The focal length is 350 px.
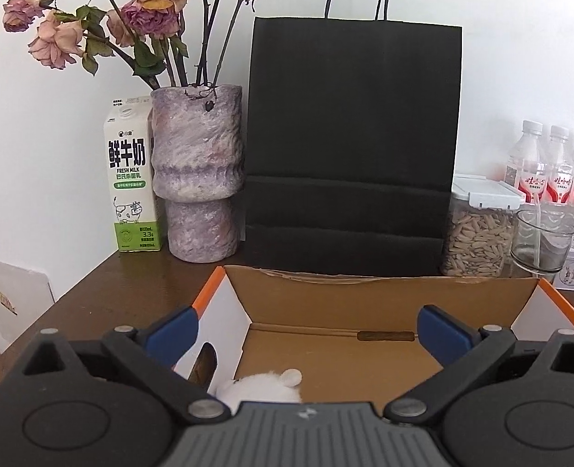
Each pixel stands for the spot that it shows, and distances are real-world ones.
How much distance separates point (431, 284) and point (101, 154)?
0.584 metres

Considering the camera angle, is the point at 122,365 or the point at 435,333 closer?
the point at 122,365

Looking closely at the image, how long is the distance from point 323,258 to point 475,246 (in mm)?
207

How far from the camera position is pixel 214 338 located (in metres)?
0.268

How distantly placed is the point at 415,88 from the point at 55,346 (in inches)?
15.75

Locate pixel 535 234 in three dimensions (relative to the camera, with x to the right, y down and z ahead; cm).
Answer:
(31.9, 0.4, 36.2)

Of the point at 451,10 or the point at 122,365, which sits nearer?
the point at 122,365

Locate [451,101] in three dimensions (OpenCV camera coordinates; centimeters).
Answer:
(18.8, -15.1, 34.4)

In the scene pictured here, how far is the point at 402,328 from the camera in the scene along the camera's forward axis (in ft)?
1.073

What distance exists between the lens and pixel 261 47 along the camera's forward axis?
14.66 inches

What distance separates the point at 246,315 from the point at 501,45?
1.731 ft

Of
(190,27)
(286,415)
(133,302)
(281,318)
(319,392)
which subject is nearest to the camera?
(286,415)

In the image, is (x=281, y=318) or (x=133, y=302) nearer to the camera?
(x=281, y=318)

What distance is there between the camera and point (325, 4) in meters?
0.423

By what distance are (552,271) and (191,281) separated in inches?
18.28

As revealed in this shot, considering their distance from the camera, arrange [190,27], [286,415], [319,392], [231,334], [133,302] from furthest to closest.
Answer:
1. [190,27]
2. [133,302]
3. [231,334]
4. [319,392]
5. [286,415]

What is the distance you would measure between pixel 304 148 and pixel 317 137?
0.068 feet

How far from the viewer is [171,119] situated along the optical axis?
0.396 metres

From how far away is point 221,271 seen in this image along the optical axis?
31.6cm

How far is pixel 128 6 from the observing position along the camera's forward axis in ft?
0.894

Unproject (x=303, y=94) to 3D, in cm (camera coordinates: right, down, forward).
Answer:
(1.8, -16.3, 38.4)

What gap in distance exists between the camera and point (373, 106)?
0.372 meters

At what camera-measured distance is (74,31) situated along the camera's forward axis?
11.54 inches
